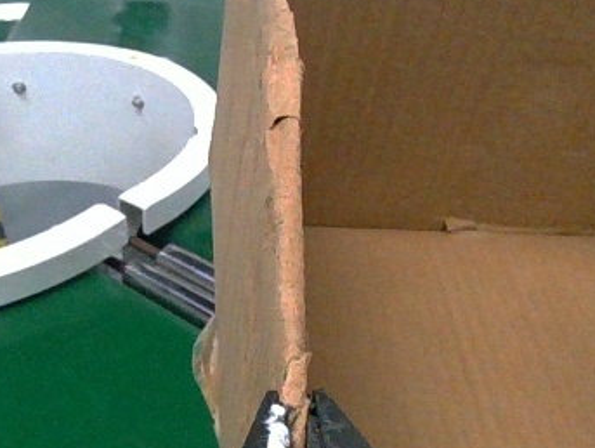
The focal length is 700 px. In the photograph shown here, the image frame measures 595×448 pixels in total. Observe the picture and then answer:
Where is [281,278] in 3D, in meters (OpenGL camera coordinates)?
(-0.003, -0.009, -0.112)

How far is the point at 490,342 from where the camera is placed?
34.9 cm

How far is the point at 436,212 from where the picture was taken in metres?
0.397

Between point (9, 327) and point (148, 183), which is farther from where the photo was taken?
point (148, 183)

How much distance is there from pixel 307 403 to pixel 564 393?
0.275 m

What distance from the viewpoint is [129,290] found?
63.5cm

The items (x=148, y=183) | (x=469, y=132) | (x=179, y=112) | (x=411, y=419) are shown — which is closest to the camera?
(x=411, y=419)

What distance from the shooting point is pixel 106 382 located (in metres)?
0.532

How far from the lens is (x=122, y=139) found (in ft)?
3.358

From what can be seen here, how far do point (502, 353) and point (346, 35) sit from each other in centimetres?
16.7

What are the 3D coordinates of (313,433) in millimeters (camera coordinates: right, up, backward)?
(2, -26, -87)

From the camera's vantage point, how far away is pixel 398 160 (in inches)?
14.60

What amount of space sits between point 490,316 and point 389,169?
3.57 inches

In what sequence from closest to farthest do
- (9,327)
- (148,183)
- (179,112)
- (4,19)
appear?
(9,327), (148,183), (179,112), (4,19)

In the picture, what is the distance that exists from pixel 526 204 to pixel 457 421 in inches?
5.60

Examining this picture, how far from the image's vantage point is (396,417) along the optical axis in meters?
0.309

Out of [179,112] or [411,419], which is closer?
[411,419]

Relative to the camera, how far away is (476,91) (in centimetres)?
34.6

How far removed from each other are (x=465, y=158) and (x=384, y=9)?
103mm

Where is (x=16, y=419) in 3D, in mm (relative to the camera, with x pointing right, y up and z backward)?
(-206, -144, -492)

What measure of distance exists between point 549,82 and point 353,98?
0.305 ft

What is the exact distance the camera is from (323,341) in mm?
334

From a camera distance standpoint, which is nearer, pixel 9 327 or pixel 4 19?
pixel 9 327
